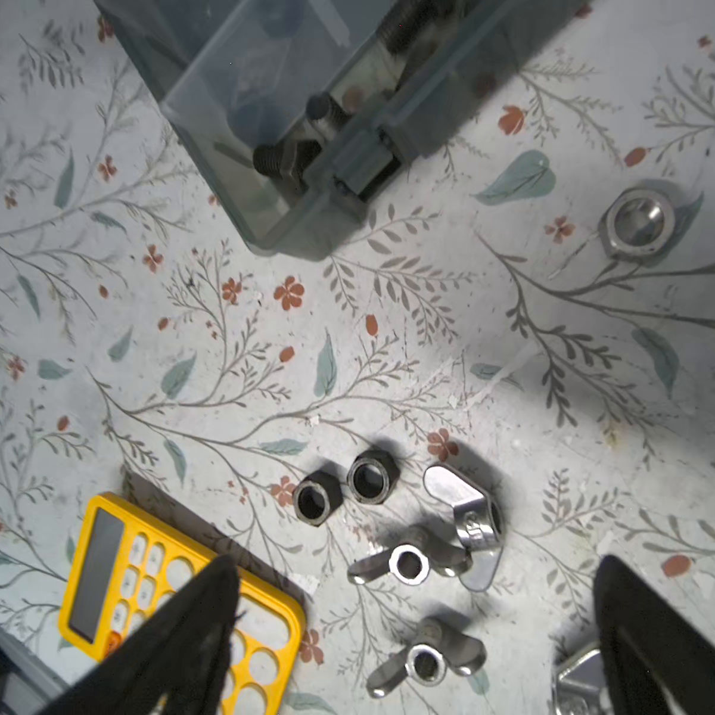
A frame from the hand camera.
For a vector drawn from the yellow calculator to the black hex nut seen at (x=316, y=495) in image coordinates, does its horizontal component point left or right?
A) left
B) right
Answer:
B
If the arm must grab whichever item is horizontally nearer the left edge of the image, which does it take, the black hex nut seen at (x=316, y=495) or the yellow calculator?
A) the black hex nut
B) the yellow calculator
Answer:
B
